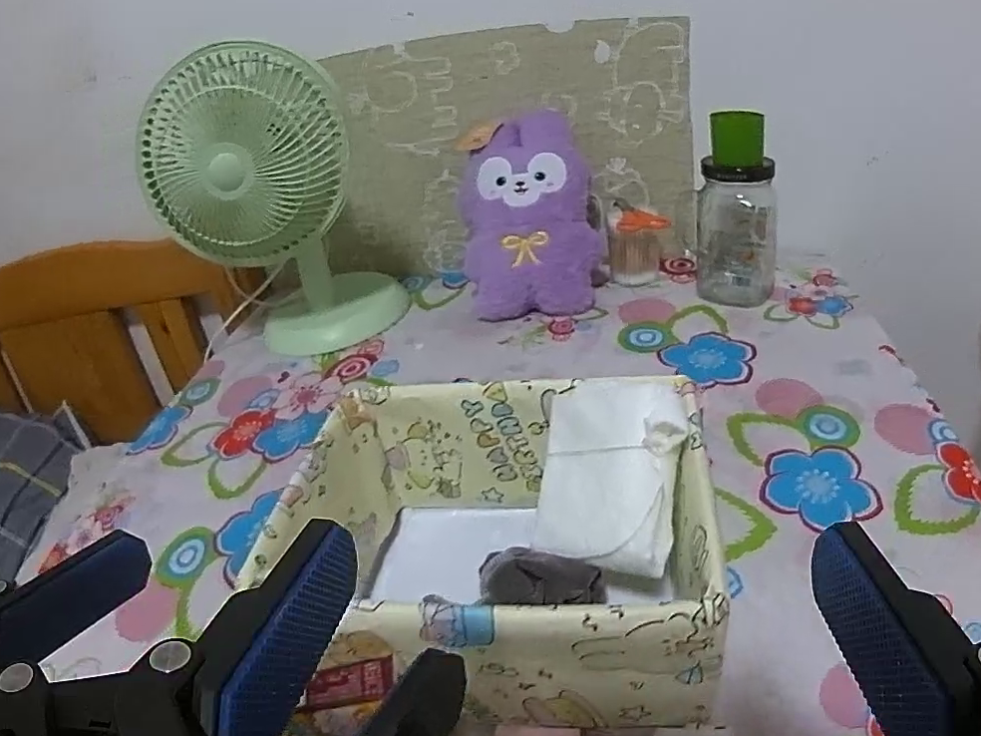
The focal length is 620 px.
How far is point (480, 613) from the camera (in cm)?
20.4
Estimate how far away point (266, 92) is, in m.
0.437
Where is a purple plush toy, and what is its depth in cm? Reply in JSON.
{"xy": [526, 220], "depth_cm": 59.7}
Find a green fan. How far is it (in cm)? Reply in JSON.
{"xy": [247, 174], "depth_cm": 46.0}
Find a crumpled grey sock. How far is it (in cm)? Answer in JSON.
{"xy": [537, 573], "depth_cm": 27.2}
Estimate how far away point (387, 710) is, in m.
0.086
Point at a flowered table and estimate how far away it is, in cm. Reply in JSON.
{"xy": [866, 375], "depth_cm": 48.5}
